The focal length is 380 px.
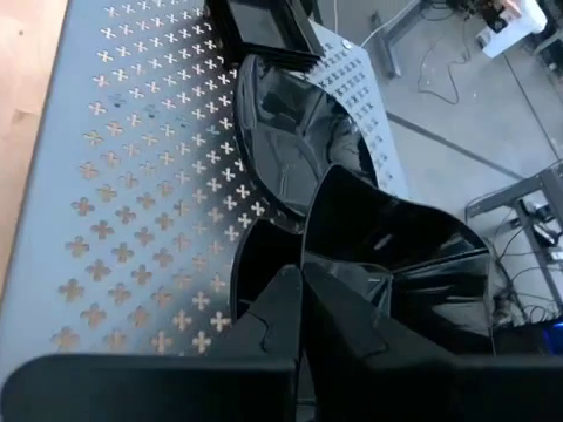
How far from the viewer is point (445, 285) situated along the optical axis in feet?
0.484

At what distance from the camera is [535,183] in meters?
2.274

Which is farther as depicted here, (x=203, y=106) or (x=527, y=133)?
(x=527, y=133)

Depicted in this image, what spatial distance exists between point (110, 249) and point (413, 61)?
335.2 centimetres

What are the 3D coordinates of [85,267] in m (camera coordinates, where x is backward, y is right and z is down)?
(-0.131, -0.070, 0.020)

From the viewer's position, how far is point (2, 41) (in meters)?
0.307

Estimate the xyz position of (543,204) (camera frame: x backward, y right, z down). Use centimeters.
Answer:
(-251.9, 167.3, -4.1)

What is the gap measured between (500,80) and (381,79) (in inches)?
93.12

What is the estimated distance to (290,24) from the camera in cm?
23.5

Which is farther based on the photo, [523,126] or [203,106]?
[523,126]

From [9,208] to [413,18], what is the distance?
2.961 metres

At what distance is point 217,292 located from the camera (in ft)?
0.519

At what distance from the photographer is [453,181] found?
2.585 meters

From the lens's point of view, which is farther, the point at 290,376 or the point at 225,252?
the point at 225,252

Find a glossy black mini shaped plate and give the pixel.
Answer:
(399,239)

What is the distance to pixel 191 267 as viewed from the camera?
156 millimetres

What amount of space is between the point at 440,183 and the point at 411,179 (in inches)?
12.12

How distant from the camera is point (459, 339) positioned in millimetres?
137
